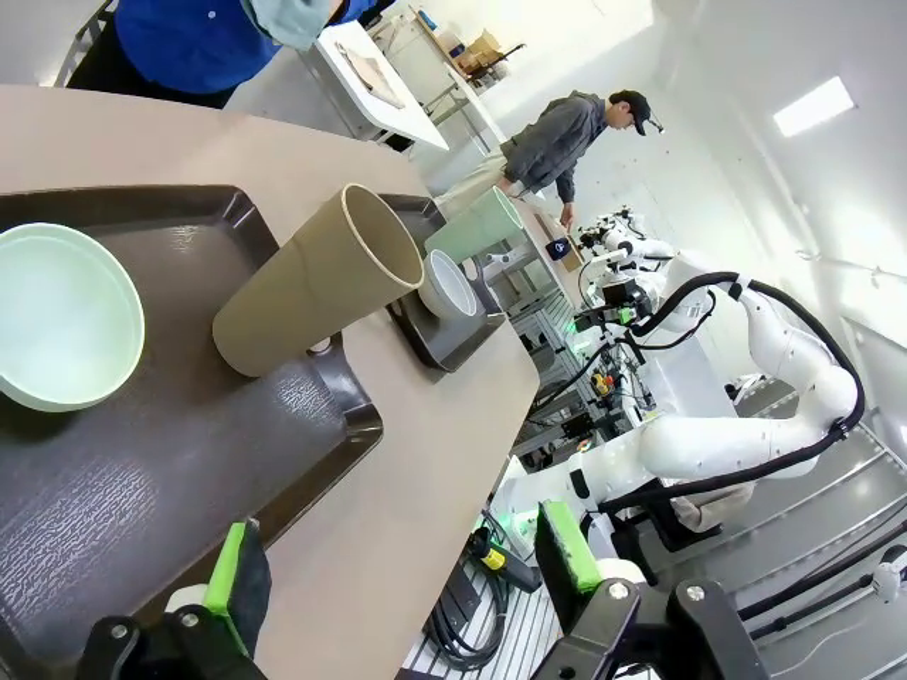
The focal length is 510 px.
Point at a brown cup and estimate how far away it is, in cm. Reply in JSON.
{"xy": [350, 261], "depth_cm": 31.8}
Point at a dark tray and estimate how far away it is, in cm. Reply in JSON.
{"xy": [124, 492], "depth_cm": 26.0}
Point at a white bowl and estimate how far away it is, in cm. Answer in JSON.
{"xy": [71, 305], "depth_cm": 27.5}
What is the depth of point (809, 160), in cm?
265.4
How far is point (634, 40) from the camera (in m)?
3.505
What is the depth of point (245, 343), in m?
0.369
